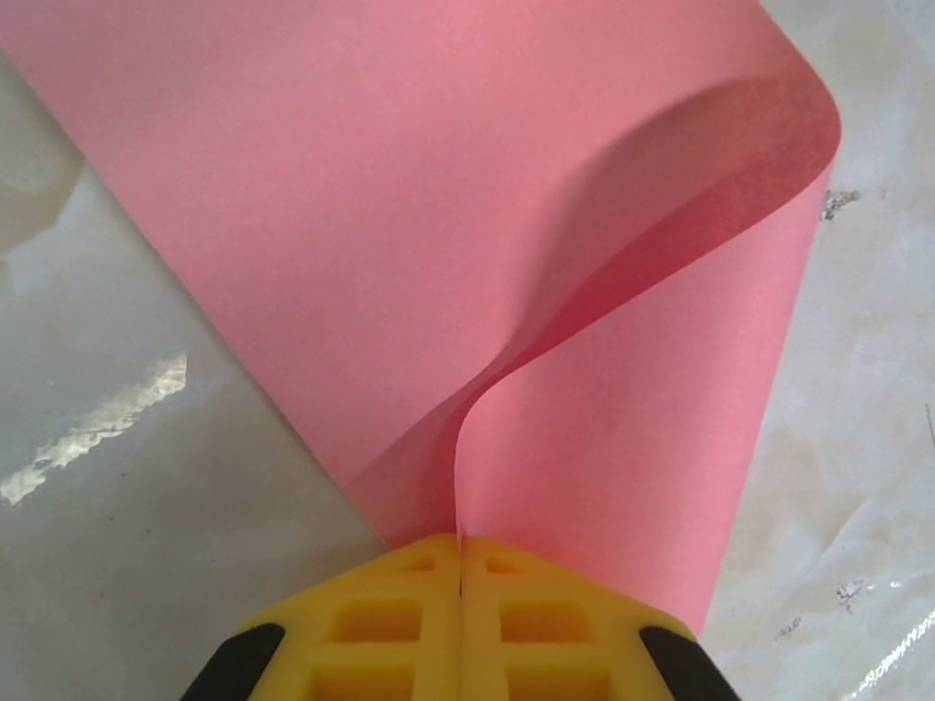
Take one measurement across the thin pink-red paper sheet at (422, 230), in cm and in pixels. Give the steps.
Actual size ~ 11.1 cm
Endpoints: (72, 136), (784, 329)
Apparent size = sqrt((784 - 72)**2 + (329 - 136)**2) = 738 px
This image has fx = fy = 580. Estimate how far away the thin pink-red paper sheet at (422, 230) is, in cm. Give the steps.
Depth = focal length * actual size / apparent size = 580 * 11.1 / 738 = 8.7 cm
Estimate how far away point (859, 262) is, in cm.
10.9
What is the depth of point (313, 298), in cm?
8.2
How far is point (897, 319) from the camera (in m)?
0.11
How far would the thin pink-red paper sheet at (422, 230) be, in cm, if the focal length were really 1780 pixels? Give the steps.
Depth = focal length * actual size / apparent size = 1780 * 11.1 / 738 = 26.8 cm
